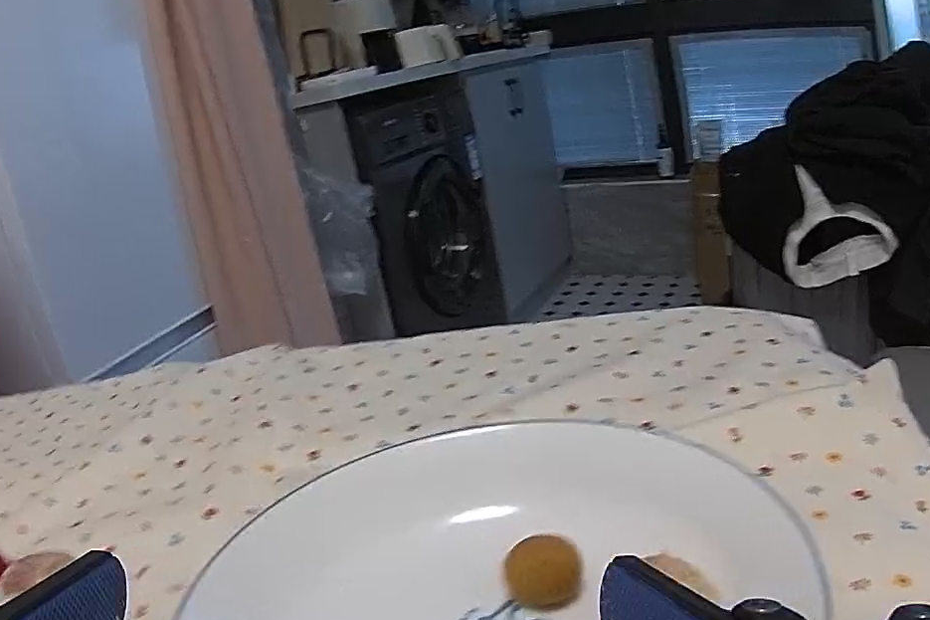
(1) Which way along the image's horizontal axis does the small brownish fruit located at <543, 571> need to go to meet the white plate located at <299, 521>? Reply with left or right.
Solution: Left
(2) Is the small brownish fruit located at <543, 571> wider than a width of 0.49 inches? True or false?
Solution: True
